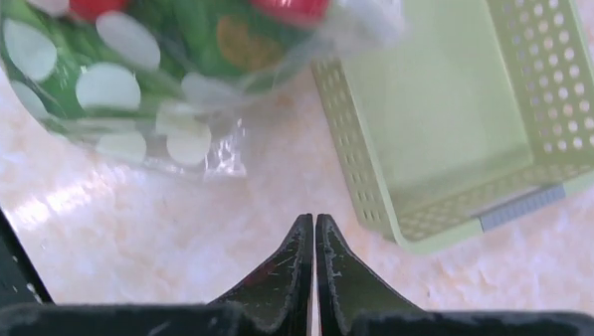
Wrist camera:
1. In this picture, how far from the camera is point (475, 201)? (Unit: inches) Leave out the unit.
13.3
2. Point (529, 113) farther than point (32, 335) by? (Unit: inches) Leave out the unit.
13.9
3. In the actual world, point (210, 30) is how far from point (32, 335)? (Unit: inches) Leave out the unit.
6.6
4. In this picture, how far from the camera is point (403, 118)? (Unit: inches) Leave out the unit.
14.6
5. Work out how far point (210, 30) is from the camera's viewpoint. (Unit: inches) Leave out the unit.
7.3
